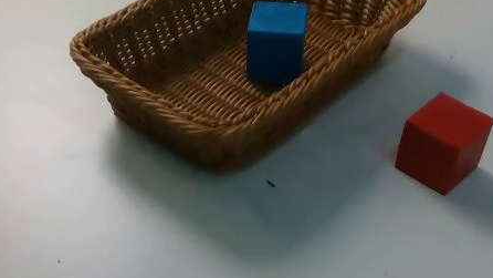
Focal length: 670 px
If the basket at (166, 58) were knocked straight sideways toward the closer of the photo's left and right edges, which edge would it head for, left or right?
Left.

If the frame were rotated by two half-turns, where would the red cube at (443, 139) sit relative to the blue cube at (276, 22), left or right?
Right.

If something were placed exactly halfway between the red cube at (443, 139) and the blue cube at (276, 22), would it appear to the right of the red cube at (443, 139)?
No.

